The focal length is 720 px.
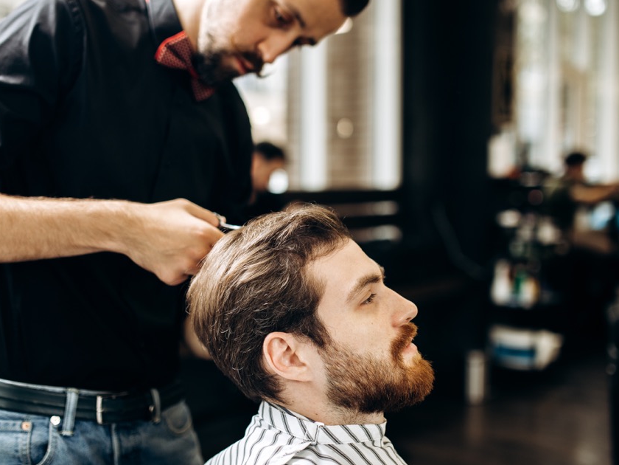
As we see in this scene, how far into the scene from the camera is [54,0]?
1.15 m

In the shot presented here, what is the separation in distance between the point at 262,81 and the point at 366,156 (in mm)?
896

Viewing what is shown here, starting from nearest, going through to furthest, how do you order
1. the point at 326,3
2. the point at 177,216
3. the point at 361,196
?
the point at 177,216 → the point at 326,3 → the point at 361,196

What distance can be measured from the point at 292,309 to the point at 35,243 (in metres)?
0.39

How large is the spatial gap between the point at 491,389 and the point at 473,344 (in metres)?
0.37

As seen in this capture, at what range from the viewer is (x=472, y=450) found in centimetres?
368

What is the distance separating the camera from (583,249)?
19.1ft

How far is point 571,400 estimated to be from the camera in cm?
451

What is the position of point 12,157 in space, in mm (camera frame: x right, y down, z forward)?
(-450, -113, 1087)

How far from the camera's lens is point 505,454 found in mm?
3627

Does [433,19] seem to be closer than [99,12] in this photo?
No

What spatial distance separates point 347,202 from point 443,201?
75cm

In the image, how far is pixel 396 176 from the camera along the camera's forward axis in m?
4.90

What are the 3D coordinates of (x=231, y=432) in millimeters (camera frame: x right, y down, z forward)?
(-379, 976, 3494)

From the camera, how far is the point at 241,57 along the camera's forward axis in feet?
4.19

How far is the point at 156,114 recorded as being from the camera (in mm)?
1247

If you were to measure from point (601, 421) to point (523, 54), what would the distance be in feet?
14.3

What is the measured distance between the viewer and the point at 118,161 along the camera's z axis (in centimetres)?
119

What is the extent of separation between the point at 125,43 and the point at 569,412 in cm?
385

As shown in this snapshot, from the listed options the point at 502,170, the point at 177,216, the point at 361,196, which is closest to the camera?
the point at 177,216

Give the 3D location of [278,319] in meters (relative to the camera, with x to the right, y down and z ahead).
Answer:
(-0.05, 0.14, 1.12)

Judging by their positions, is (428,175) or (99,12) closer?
(99,12)
